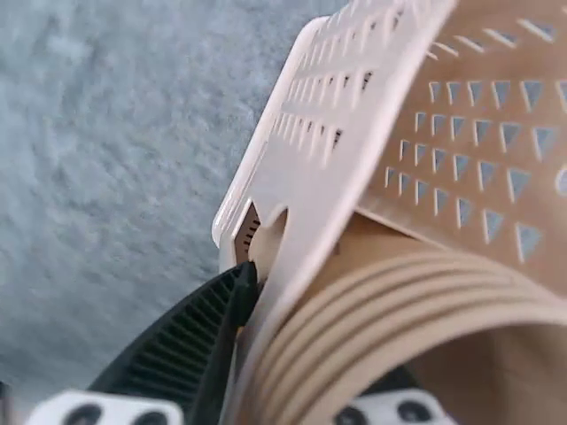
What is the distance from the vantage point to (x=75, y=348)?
246 millimetres

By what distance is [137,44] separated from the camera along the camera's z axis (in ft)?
0.674

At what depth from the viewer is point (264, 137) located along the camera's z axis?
0.753ft

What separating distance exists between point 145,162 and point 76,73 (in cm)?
5.4

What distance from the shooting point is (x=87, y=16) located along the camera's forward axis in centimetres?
19.8

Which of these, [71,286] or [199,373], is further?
[71,286]

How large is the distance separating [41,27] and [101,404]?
198 mm

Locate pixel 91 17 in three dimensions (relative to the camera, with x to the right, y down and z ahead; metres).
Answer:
(-0.099, -0.097, 0.198)

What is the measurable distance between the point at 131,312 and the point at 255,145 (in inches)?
5.00

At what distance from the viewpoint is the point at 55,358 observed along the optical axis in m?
0.246

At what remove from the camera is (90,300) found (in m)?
0.239

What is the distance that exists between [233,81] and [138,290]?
0.447 feet

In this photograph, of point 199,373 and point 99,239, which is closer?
point 199,373

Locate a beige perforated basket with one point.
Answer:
(354, 150)

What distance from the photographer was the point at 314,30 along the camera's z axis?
21.3 centimetres

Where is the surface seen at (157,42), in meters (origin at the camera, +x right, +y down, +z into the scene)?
(-0.069, -0.088, 0.207)

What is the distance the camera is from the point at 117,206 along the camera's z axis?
22.6 centimetres

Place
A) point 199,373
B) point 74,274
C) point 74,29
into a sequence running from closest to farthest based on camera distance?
point 199,373 → point 74,29 → point 74,274
